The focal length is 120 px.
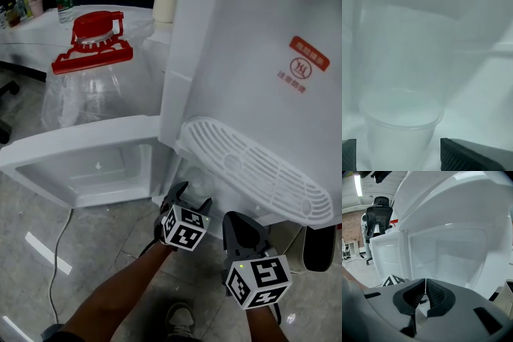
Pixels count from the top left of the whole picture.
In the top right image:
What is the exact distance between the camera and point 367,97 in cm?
18.9

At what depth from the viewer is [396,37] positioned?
18.6 centimetres

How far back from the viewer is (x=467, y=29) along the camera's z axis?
24.2 cm

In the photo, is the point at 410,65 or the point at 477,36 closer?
the point at 410,65

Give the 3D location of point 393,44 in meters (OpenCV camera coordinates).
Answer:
(-0.057, -0.071, 0.187)

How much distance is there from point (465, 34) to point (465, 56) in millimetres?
47

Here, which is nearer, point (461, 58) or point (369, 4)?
point (369, 4)

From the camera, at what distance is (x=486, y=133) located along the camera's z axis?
314mm

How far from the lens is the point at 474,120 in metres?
0.308

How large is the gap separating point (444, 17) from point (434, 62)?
9.2 centimetres

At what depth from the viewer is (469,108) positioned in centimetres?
30.1

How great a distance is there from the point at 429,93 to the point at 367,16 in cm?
18.6

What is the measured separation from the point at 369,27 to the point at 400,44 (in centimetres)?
5.8

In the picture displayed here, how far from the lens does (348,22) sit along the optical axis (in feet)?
0.457

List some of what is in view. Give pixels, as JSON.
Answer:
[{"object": "cup", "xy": [399, 138]}]

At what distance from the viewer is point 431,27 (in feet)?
0.686

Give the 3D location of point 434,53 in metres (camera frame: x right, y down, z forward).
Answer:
(0.015, -0.062, 0.228)

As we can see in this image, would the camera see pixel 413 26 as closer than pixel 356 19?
No
